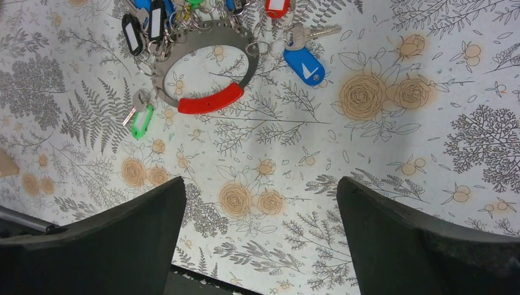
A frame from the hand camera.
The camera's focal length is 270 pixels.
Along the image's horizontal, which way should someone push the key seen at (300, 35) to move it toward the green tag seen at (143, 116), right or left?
Left

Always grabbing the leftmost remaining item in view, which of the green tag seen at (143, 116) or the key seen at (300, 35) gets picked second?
The key

